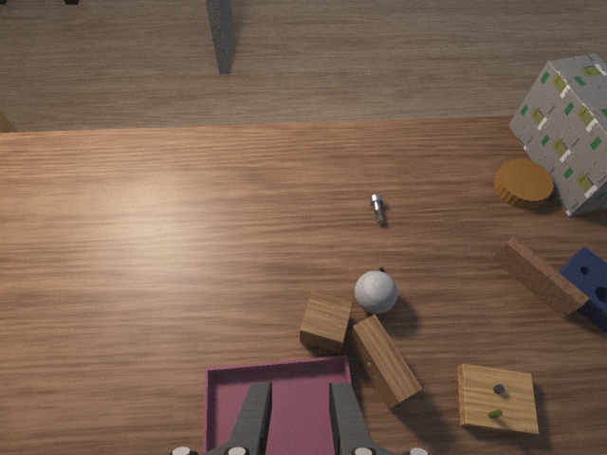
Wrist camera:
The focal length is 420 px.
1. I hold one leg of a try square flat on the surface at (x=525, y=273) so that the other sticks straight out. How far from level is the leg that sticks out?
0 deg
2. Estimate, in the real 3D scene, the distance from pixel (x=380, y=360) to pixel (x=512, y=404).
129 millimetres
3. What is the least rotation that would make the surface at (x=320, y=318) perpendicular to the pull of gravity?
0 deg
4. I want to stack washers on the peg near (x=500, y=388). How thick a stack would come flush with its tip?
7 millimetres
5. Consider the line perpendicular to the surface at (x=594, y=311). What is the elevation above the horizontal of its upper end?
0 deg
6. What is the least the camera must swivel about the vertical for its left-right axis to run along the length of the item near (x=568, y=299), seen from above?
50 deg
